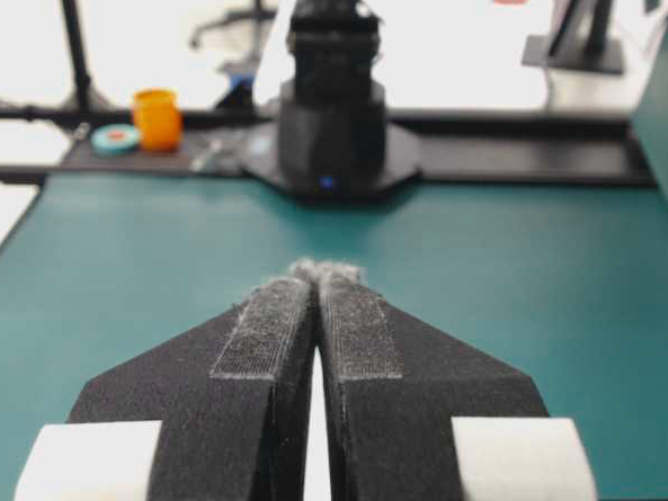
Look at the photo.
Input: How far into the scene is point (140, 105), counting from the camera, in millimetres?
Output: I'd say 874 mm.
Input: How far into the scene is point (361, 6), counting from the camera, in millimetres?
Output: I'd say 732 mm.
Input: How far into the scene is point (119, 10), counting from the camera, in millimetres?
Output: I'd say 1607 mm.
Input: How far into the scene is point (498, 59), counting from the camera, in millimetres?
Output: I'd say 1238 mm.
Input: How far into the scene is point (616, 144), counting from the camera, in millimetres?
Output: I'd say 926 mm.
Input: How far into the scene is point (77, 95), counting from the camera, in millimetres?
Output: I'd say 1024 mm.
